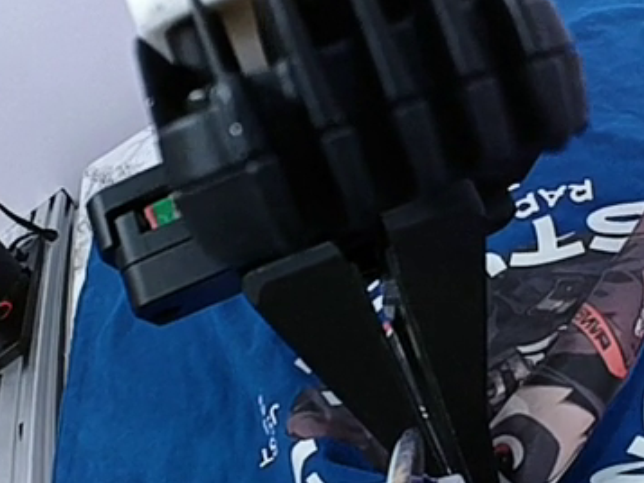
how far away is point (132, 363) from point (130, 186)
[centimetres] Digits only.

21

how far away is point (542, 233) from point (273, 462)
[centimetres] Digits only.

14

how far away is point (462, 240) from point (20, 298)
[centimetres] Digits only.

46

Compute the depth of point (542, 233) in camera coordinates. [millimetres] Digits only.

235

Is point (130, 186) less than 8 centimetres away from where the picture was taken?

No

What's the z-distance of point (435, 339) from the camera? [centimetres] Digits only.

11

